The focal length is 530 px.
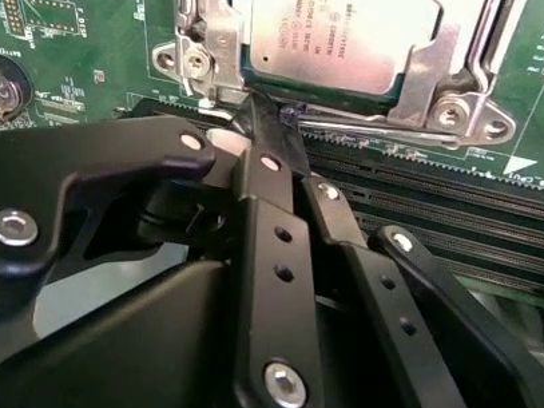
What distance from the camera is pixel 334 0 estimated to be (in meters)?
0.123

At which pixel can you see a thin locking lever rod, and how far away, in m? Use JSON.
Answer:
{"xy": [376, 123], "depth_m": 0.145}

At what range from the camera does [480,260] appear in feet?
0.559

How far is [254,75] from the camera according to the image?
5.75 inches

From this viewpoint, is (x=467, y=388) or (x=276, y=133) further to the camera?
(x=276, y=133)

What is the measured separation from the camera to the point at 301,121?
0.152 m

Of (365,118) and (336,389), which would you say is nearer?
(336,389)

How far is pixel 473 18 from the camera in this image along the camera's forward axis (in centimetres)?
11.9

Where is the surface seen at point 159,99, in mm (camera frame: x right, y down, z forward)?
(-36, -34, 167)

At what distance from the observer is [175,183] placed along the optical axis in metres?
0.106

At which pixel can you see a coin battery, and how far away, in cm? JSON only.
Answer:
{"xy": [3, 86], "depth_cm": 17.5}

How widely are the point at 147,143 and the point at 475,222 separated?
104mm

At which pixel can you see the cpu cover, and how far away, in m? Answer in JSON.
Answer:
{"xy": [476, 40], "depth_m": 0.122}

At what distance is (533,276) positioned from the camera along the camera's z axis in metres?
0.167

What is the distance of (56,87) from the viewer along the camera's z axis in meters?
0.176

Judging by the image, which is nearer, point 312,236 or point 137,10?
point 312,236

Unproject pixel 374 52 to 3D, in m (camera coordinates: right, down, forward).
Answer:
(0.025, -0.037, 0.129)

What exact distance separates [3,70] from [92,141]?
0.343ft
